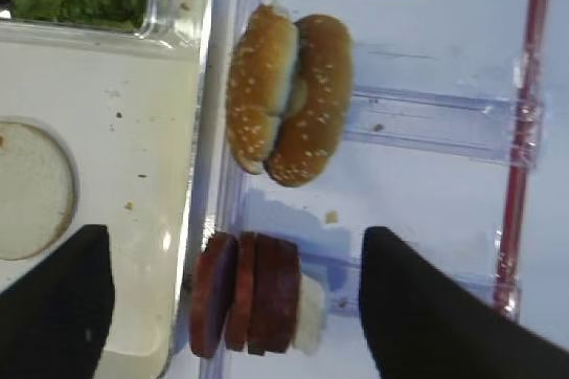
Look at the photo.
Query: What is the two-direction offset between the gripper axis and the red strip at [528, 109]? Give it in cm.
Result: 17.2 cm to the right, 2.9 cm down
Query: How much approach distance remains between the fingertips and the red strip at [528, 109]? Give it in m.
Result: around 0.184 m
